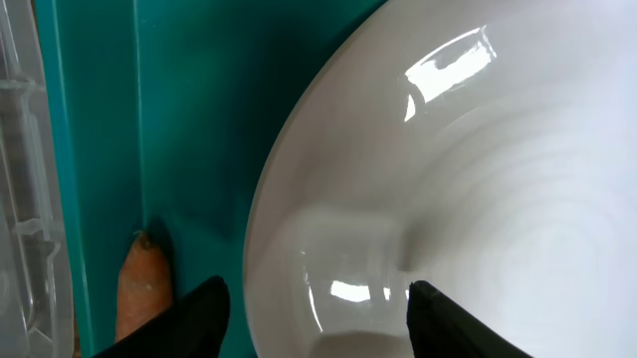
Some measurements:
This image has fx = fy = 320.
In the wrist camera view, aligning the jaws with the teal tray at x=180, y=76 takes a move of 0.040 metres to the left and 0.058 metres up.
With the gripper as reference, the carrot sits to the left.
